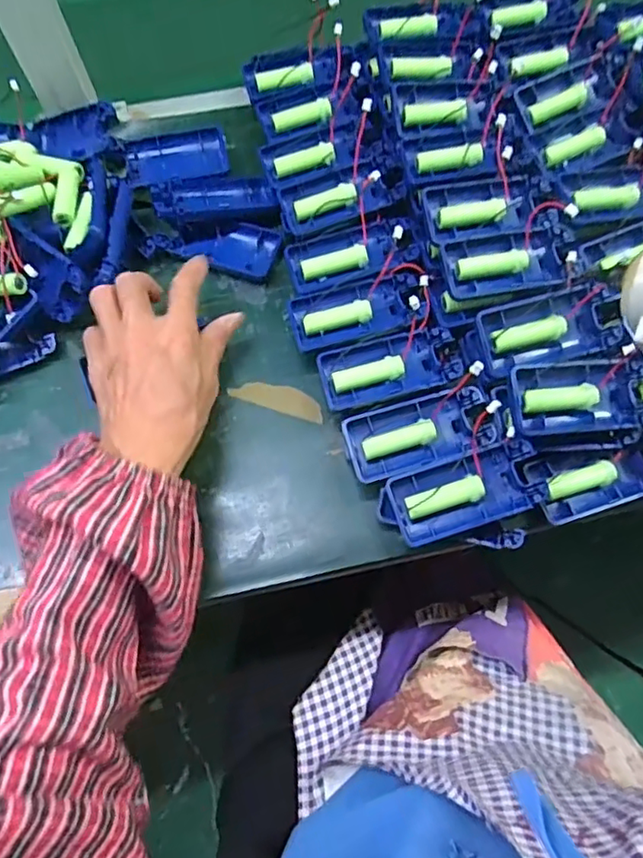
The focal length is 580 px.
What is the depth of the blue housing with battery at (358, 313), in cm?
41.1
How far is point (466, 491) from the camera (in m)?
0.351
